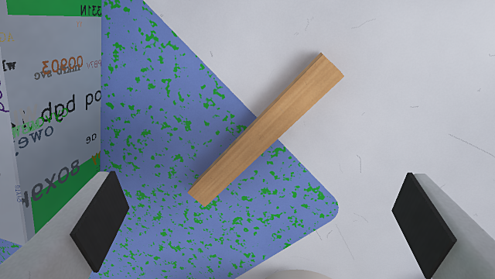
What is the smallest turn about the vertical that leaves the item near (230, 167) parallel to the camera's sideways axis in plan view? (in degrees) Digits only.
49
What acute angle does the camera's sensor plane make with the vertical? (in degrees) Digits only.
65
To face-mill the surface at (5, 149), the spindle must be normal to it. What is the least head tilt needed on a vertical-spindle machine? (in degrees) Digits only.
0
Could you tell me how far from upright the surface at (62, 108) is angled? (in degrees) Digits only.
0
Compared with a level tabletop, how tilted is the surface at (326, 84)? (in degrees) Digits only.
0
